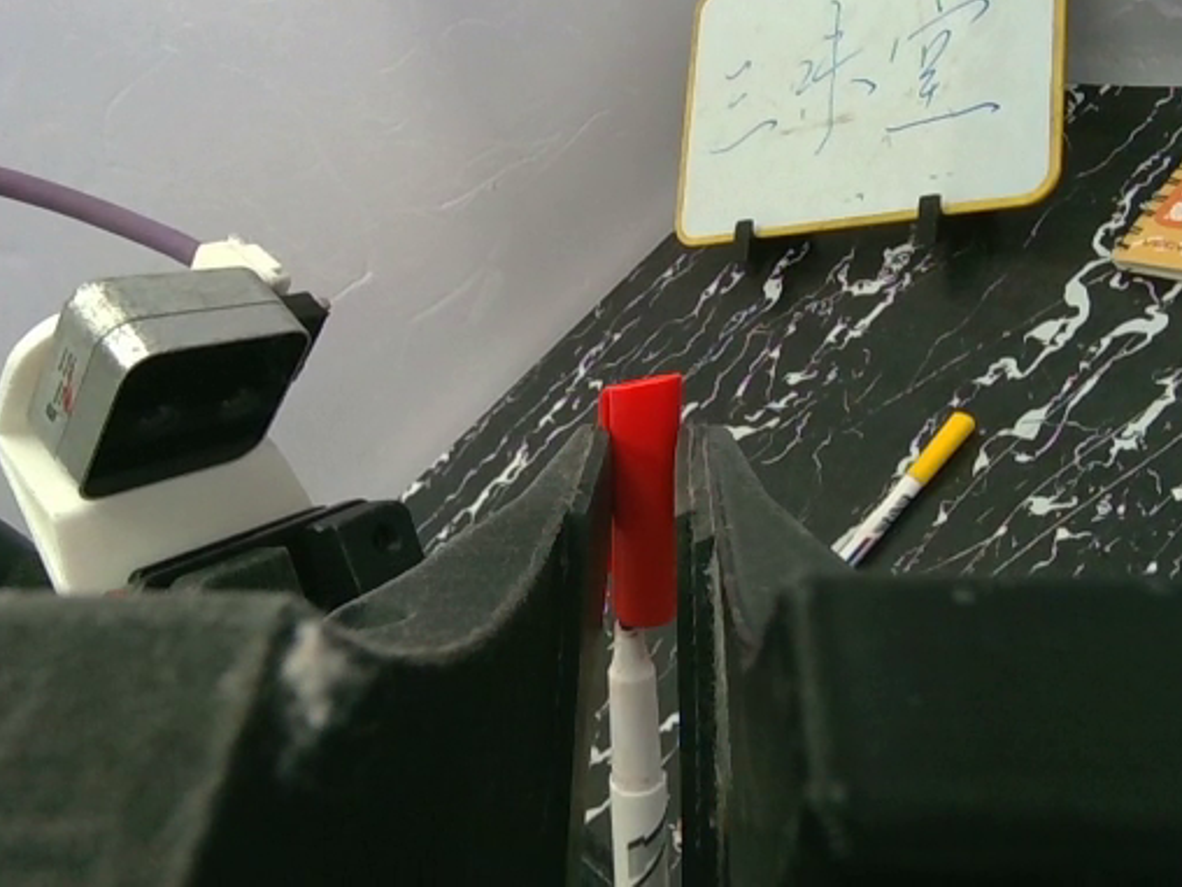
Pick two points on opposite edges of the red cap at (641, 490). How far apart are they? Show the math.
True size ~ 4.2 cm
Endpoints: (641, 380), (641, 627)
Apparent size = 627 - 380 = 247 px
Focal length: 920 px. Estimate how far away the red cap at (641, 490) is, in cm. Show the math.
Depth = focal length * true size / apparent size = 920 * 4.2 / 247 = 15.6 cm
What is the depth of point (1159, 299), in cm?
44.8
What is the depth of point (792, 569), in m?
0.085
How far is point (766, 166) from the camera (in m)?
0.656
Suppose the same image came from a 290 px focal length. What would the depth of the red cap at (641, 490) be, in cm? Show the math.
Depth = focal length * true size / apparent size = 290 * 4.2 / 247 = 4.9 cm
